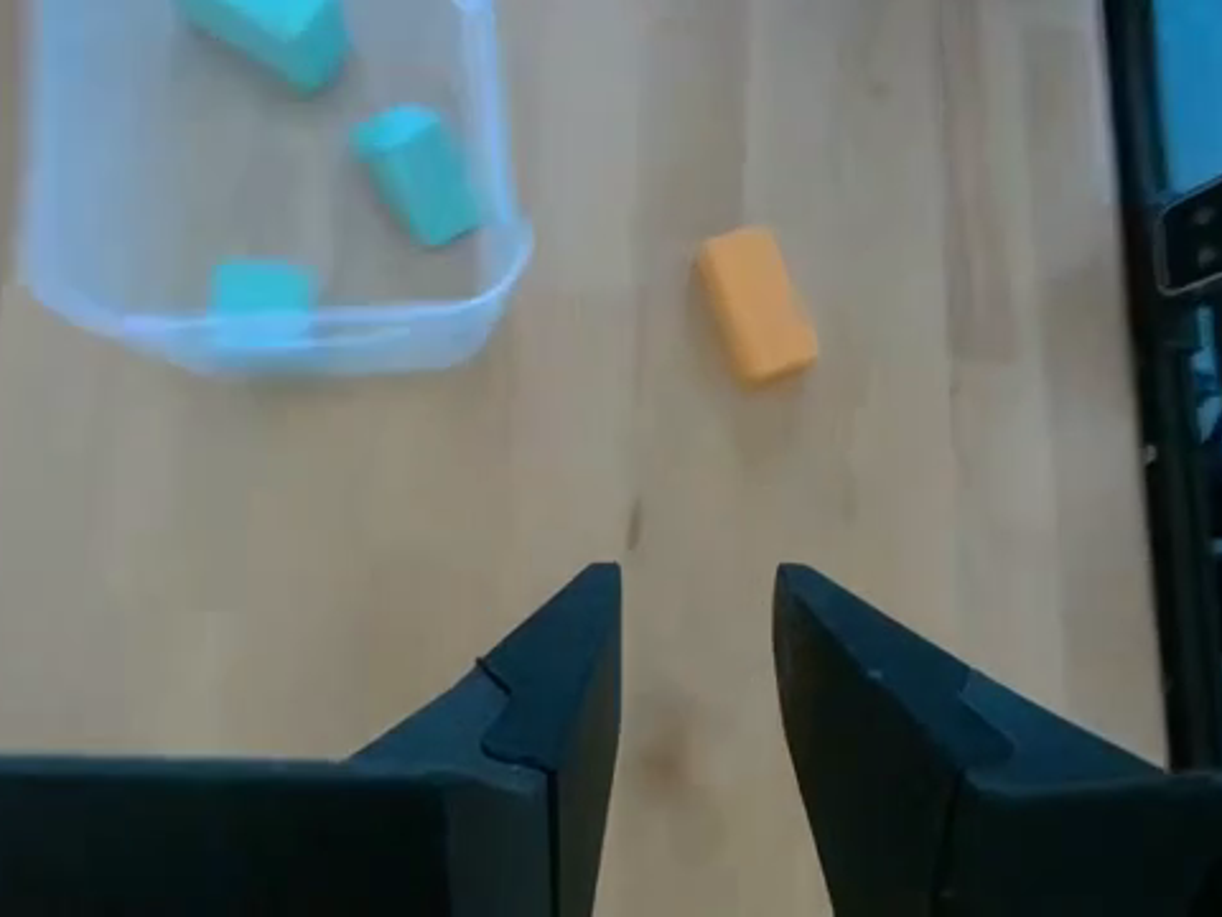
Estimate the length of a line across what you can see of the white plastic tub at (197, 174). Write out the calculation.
Real span ≈ 18.3 cm
Opposite edges: (26, 187), (512, 187)
Span in the image = 512 − 26 = 486 px
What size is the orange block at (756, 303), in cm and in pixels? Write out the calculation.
Real span ≈ 6.5 cm
Opposite edges: (730, 232), (783, 375)
Span in the image = √((783 − 730)² + (375 − 232)²) = 153 px
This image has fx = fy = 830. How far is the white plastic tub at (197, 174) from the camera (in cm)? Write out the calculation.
Depth = focal length × real span ÷ span in the image = 830 × 18.3 ÷ 486 = 31.3 cm
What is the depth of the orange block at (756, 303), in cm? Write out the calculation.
Depth = focal length × real span ÷ span in the image = 830 × 6.5 ÷ 153 = 35.3 cm
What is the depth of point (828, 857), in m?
0.085
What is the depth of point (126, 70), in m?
0.323
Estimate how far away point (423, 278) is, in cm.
32.9
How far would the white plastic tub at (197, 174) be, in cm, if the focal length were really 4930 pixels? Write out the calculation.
Depth = focal length × real span ÷ span in the image = 4930 × 18.3 ÷ 486 = 185.6 cm
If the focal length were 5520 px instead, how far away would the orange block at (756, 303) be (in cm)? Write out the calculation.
Depth = focal length × real span ÷ span in the image = 5520 × 6.5 ÷ 153 = 234.5 cm
